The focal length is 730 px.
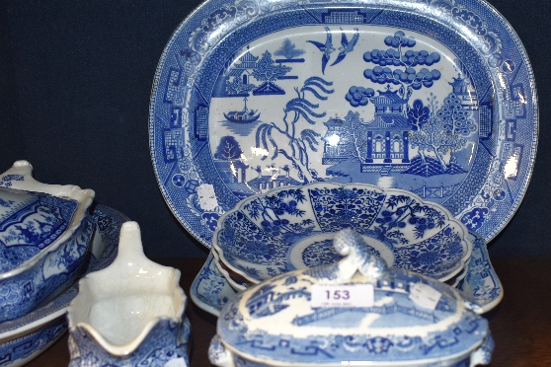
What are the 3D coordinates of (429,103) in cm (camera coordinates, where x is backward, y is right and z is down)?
(-108, 23, -12)

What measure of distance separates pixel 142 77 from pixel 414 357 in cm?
71

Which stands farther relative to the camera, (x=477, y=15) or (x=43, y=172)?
(x=43, y=172)

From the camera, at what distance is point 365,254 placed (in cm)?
72

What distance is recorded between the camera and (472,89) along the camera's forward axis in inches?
42.0

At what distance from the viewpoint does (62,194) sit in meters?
1.07

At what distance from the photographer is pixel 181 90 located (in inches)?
43.6

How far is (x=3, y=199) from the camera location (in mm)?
939

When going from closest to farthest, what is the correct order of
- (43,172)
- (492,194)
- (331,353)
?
(331,353) → (492,194) → (43,172)

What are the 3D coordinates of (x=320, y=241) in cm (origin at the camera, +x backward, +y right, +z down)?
(-103, 6, 8)

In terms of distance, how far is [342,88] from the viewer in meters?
1.09

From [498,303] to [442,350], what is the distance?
292 mm

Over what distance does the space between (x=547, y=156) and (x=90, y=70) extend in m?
0.76

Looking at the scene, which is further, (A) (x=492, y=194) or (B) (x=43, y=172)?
(B) (x=43, y=172)

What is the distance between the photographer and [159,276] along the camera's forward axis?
93cm

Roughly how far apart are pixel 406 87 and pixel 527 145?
0.66ft

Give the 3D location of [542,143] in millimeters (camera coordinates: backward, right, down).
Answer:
(-1157, 436, -65)

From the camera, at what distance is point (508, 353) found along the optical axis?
0.93m

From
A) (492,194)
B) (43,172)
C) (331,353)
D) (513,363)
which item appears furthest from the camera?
(43,172)

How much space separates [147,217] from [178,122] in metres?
0.23

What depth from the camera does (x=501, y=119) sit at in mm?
1062

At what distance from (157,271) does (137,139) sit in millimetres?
355
